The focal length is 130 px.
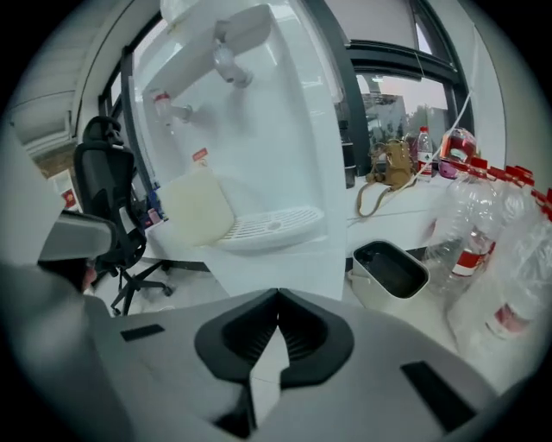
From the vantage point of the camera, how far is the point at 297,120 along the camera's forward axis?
0.417ft

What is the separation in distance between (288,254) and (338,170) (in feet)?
0.44

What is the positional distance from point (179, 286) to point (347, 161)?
1.19 metres

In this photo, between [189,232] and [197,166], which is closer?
[189,232]

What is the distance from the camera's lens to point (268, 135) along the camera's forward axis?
14.8 centimetres

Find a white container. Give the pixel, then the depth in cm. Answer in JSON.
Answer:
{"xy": [392, 274], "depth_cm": 35.1}

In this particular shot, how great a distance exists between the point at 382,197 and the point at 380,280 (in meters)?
0.28

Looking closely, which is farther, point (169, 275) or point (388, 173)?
point (169, 275)

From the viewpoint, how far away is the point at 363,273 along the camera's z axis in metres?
0.35

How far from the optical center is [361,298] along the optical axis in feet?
1.30

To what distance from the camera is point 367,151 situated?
19.17 inches

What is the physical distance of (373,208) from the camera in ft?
1.29

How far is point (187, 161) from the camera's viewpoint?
18.7 centimetres

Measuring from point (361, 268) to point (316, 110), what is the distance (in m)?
0.42

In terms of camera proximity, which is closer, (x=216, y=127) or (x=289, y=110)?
(x=289, y=110)

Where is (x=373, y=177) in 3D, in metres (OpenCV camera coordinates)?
(0.390, -0.184, 0.447)

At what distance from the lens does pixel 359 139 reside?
47.9 centimetres

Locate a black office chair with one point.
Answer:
(107, 194)

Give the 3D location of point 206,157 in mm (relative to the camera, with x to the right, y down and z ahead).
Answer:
(-114, -103, 179)
